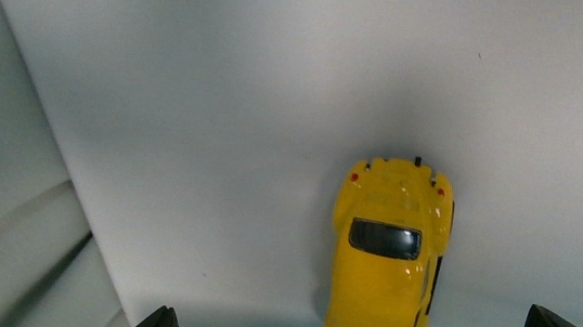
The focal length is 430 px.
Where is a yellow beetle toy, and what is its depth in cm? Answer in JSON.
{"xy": [391, 262], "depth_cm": 15.4}
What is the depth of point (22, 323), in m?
0.200
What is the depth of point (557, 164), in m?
0.162
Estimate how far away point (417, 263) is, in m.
0.153
